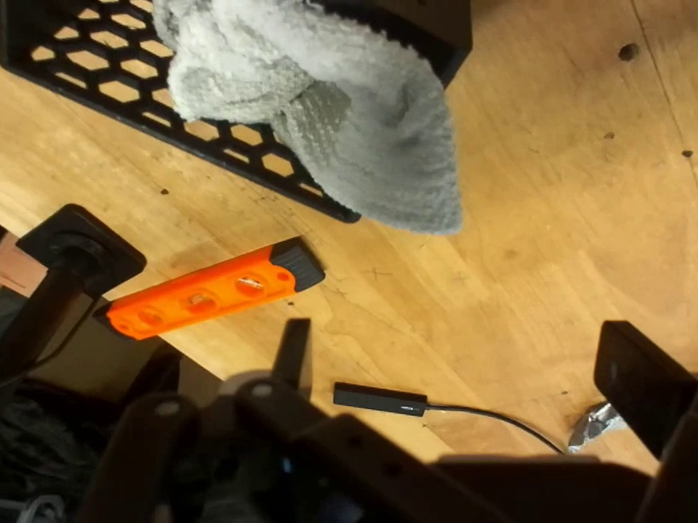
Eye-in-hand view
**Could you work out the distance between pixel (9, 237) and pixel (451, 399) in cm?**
Around 84.0 cm

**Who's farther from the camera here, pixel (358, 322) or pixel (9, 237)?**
Pixel (9, 237)

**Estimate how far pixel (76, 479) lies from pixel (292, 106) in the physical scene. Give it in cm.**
Around 79.4 cm

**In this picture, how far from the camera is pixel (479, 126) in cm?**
Around 31.5 cm

